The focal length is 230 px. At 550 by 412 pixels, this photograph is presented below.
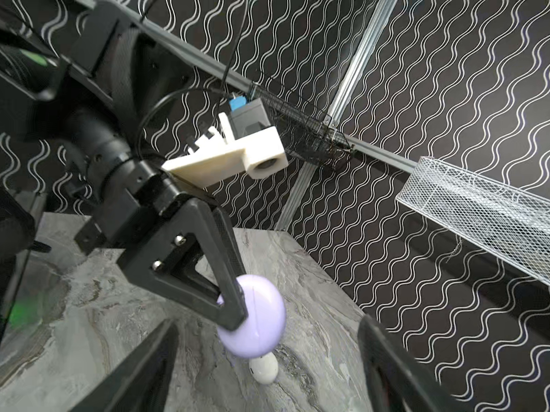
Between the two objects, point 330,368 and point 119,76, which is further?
point 330,368

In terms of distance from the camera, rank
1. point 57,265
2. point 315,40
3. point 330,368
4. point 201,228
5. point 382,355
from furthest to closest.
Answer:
point 315,40 > point 330,368 > point 57,265 > point 201,228 > point 382,355

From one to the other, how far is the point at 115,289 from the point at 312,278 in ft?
1.637

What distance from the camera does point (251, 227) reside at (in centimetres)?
90.0

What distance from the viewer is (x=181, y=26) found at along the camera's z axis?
48.4 cm

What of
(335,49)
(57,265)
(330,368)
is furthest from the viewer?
(335,49)

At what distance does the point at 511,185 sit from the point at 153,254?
709 mm

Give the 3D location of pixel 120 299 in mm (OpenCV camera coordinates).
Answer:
(-252, 142, 369)

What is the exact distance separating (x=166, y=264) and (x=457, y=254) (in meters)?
0.664

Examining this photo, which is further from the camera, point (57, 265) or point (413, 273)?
point (413, 273)

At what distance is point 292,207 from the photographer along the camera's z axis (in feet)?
3.129

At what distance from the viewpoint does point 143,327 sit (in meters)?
0.351

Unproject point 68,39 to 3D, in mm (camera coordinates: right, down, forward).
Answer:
(-376, -285, 400)

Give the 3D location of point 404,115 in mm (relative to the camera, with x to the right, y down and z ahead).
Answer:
(387, -254, 695)

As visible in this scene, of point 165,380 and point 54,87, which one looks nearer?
point 165,380

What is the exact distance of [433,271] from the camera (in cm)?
59.9

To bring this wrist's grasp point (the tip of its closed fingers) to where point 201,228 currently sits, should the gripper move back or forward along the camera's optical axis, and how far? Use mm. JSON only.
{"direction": "forward", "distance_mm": 51}

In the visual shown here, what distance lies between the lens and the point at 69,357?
0.277m

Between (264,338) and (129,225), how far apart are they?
0.344ft

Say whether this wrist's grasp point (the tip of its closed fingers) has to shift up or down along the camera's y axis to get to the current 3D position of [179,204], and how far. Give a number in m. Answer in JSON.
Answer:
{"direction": "up", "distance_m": 0.049}

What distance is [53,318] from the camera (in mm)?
304

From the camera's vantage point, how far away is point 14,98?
152 millimetres

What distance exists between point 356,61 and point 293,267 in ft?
2.261

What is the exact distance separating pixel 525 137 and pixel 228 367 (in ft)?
2.404

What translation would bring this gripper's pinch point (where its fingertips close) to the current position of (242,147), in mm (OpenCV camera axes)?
(-19, -86, 63)

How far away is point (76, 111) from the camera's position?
0.599 ft

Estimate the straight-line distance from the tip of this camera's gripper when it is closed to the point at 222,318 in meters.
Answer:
0.060
